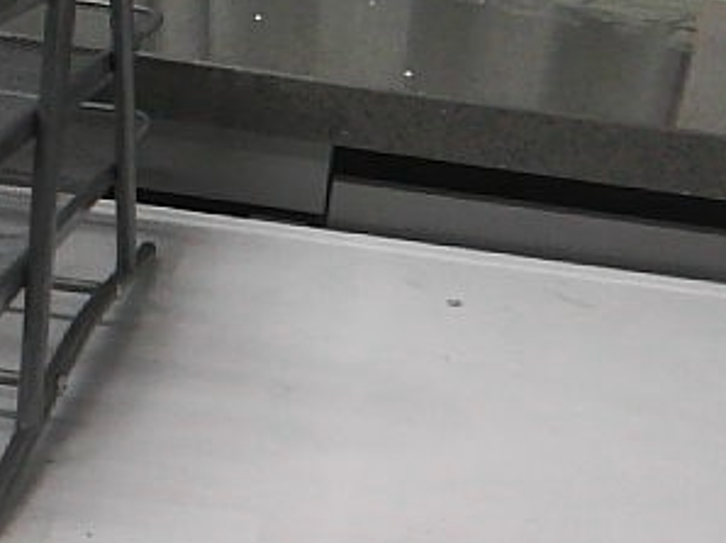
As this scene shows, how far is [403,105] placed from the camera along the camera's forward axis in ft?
2.361

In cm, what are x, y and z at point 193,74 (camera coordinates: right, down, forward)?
(-10.1, -11.7, 72.1)

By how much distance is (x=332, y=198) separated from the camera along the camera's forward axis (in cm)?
75.1

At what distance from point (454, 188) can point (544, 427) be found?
0.237 m

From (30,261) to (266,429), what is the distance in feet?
0.418

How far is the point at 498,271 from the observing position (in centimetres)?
72.6

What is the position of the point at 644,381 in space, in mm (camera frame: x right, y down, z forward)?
(145, 57, 616)

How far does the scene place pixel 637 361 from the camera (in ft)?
2.087

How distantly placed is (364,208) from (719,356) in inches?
9.21

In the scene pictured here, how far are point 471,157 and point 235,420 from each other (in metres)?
0.272

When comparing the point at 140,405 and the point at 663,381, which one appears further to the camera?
the point at 663,381

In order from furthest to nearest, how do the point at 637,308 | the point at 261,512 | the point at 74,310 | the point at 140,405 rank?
the point at 637,308 → the point at 74,310 → the point at 140,405 → the point at 261,512

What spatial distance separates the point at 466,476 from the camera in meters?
0.510

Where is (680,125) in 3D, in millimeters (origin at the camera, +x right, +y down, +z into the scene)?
(191, -88, 730)

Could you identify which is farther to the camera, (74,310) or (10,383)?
(74,310)

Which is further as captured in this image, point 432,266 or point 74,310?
point 432,266

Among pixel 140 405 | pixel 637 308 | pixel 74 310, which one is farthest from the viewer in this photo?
pixel 637 308

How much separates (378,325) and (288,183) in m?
0.147

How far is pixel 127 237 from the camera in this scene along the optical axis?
61.6 centimetres

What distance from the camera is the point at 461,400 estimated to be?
57.2cm

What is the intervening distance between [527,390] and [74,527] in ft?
0.795

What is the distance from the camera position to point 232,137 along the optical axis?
2.418 ft

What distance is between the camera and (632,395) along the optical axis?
0.600m
